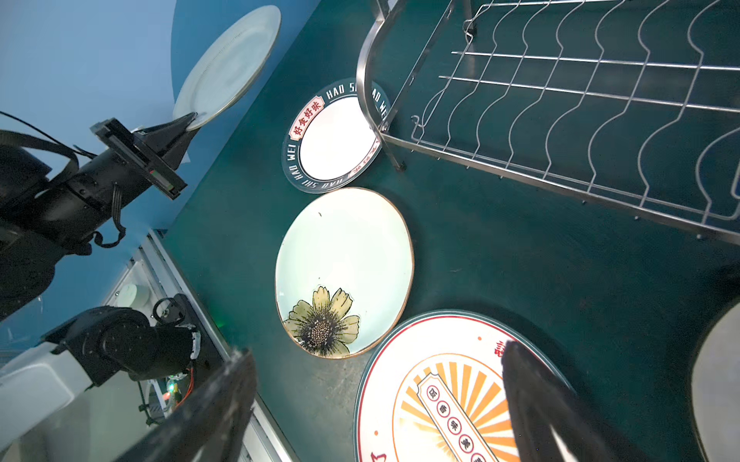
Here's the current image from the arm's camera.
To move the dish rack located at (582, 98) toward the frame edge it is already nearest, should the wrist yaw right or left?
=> left
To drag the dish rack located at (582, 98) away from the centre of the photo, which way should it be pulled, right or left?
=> right
